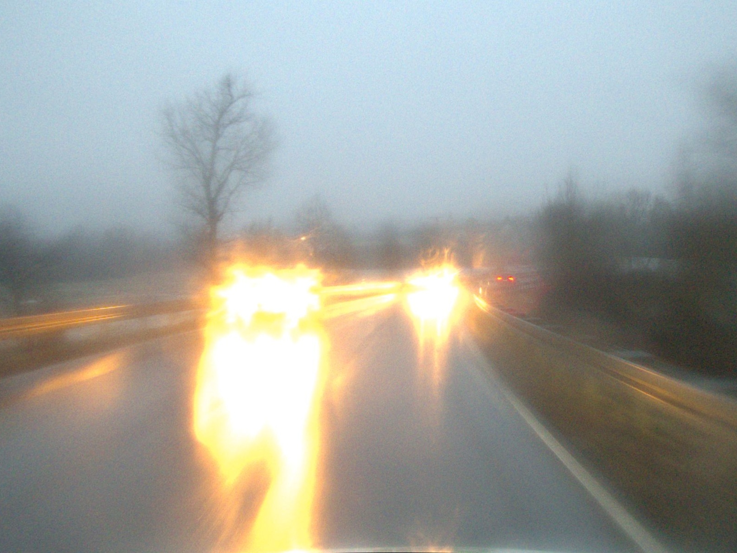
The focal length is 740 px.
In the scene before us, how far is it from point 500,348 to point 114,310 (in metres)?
7.89

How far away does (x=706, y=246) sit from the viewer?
1303 centimetres

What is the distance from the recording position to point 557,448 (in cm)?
673

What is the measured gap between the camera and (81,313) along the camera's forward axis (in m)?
13.7

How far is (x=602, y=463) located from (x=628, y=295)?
9772 millimetres

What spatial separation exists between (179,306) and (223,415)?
11716 mm

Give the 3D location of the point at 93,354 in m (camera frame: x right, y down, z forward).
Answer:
(-4.99, 1.34, 13.69)

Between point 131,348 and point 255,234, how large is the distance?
113 ft

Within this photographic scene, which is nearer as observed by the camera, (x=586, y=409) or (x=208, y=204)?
(x=586, y=409)

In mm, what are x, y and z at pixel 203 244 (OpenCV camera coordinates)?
(-14261, -2633, 64813)

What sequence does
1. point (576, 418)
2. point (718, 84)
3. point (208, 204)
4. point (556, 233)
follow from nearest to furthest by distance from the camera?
1. point (576, 418)
2. point (718, 84)
3. point (556, 233)
4. point (208, 204)

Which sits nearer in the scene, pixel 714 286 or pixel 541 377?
pixel 541 377

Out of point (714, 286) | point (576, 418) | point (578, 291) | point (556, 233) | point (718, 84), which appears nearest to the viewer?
point (576, 418)

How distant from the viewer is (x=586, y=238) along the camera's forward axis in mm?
36602

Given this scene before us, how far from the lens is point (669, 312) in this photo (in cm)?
1496

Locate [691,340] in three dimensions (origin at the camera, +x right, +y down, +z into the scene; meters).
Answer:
(6.07, 1.15, 13.80)

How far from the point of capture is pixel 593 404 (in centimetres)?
900

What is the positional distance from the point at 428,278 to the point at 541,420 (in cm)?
5645

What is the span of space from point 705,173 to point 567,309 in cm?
1482

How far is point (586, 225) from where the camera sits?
37591 millimetres

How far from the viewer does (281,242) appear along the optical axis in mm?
50082

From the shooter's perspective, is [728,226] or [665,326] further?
[665,326]

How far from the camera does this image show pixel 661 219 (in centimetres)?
1394
